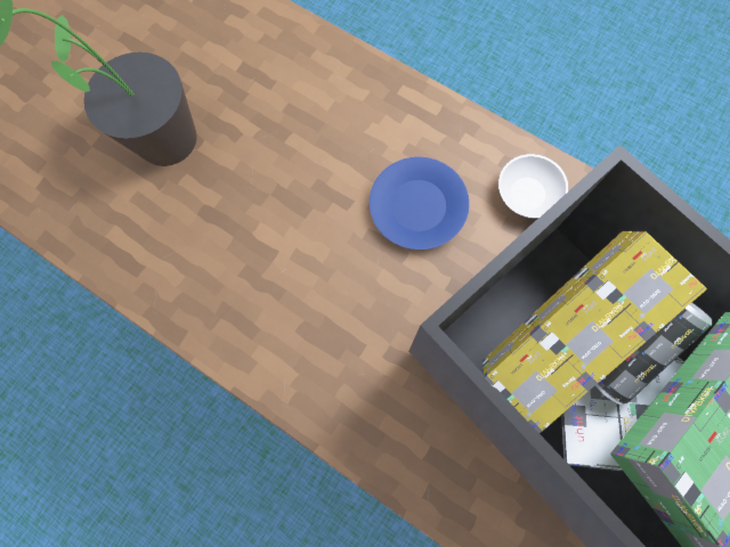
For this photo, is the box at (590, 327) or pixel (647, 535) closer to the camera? the box at (590, 327)
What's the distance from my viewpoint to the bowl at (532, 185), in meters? 0.802 m
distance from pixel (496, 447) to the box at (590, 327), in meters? 0.278 m
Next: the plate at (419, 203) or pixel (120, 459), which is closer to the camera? the plate at (419, 203)
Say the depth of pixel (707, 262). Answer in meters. 0.578 m
